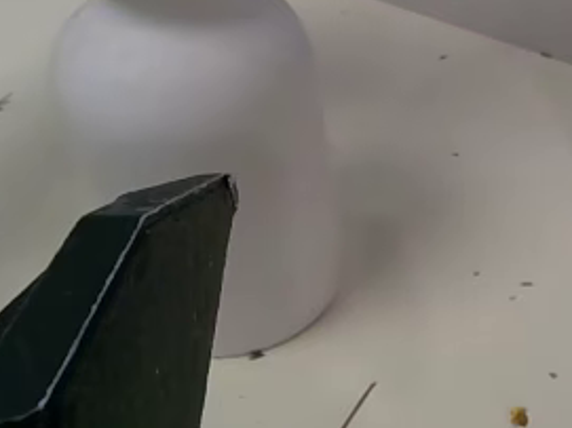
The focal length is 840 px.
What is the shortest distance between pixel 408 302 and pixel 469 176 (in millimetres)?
70

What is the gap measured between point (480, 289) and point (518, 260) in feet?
0.067

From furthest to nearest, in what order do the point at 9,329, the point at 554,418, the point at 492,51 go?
the point at 492,51
the point at 554,418
the point at 9,329

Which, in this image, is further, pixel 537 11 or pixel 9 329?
pixel 537 11

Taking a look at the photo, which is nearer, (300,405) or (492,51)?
(300,405)

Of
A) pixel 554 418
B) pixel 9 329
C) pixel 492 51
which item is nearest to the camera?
pixel 9 329

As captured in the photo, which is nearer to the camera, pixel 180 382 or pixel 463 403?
pixel 180 382

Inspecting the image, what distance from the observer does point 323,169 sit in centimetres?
26.9

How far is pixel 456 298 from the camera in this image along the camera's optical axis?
30.1 centimetres

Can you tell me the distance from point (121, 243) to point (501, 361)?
225 millimetres

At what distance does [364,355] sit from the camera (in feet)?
0.949

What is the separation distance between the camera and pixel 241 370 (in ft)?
0.962

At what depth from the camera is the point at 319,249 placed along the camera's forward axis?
0.279 meters

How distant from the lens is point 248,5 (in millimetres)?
229

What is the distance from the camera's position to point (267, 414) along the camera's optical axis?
0.280 metres

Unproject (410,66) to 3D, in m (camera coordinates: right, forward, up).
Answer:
(0.061, 0.403, 0.072)

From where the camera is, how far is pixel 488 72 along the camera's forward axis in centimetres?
39.1

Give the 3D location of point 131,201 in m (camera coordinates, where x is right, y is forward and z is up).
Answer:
(-0.016, 0.093, 0.002)

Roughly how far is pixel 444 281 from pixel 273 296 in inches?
2.64

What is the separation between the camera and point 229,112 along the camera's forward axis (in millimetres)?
232

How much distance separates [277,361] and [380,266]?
2.08 inches

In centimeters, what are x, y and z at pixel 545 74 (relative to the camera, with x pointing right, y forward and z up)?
(12.5, 38.6, 6.7)

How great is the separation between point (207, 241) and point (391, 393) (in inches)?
7.53
